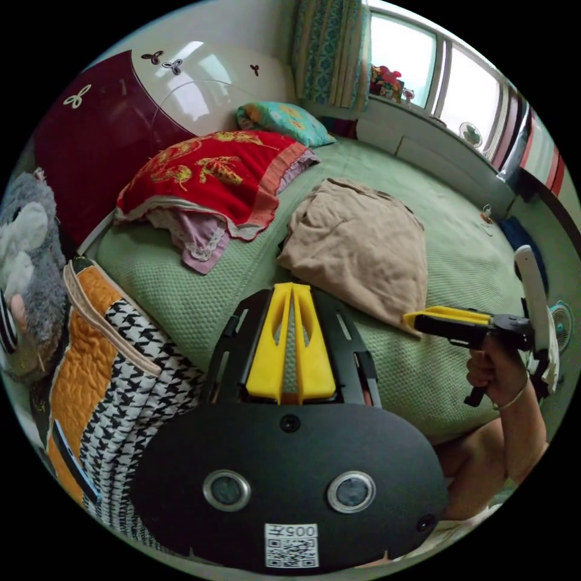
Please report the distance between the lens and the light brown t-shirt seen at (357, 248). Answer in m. approx. 0.332 metres
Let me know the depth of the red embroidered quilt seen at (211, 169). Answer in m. approx. 0.332 metres
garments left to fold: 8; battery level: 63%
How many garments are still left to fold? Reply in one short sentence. There are 8 garments left to fold.
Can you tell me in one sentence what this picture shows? A fisheye view of a bedroom shows a bed with a green cover, pillows and a piece of tan cloth on it, with a black and yellow gripper in the foreground and a person's hand holding a similar device at the right.
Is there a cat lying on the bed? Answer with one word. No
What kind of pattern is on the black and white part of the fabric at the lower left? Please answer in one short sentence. It has a houndstooth pattern.
